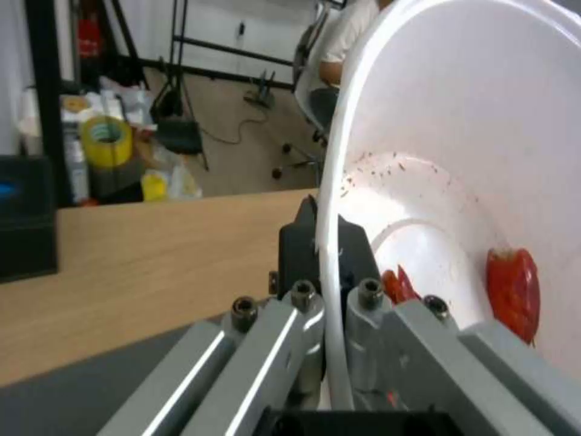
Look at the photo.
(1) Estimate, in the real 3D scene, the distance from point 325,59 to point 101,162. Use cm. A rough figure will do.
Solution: 142 cm.
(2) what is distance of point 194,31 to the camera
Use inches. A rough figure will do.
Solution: 105 in.
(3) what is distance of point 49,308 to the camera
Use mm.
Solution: 449 mm.
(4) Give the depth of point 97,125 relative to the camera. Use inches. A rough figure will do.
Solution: 34 in.
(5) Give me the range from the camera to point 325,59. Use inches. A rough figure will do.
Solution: 73 in.
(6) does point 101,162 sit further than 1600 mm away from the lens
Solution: No.
